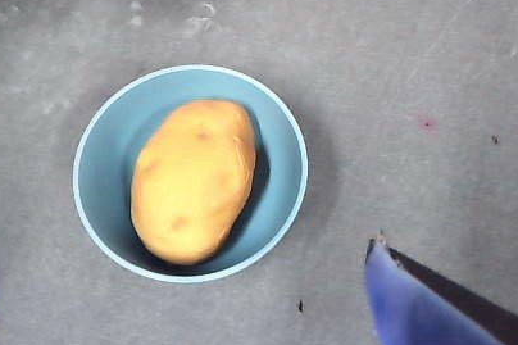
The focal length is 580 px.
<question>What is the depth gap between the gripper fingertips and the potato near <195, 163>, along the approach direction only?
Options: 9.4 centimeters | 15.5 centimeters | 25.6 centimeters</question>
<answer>15.5 centimeters</answer>
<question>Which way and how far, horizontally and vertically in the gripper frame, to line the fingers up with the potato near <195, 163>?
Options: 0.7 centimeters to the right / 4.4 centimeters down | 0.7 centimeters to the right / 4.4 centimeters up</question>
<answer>0.7 centimeters to the right / 4.4 centimeters down</answer>
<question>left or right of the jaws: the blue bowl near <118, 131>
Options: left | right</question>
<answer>left</answer>
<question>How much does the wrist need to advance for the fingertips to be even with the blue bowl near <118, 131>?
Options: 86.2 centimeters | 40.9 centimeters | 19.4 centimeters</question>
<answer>19.4 centimeters</answer>
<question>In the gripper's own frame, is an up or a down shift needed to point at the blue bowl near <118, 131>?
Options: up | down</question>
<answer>down</answer>
